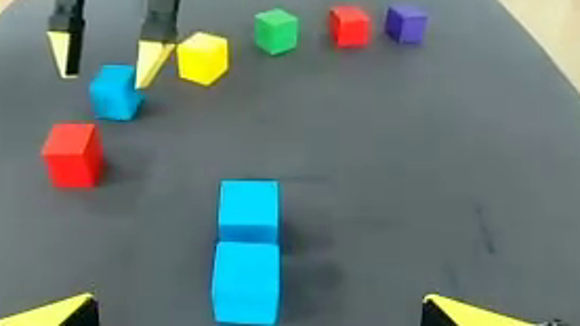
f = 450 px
Q1. Which way should I push the blue cube at [246, 276] to get it closer to the red cube at [74, 152]: right or left, from the camera's view?
A1. left

Q2. Suppose a tracker confused the two and placed the red cube at [74, 152] at the yellow cube at [204, 55]'s location. In the image, is its error toward the left or right?
A2. right

Q3. If you cropped rows off the top of the photo one at a time, which of the red cube at [74, 152] or the blue cube at [246, 276] would disappear first?
A3. the red cube

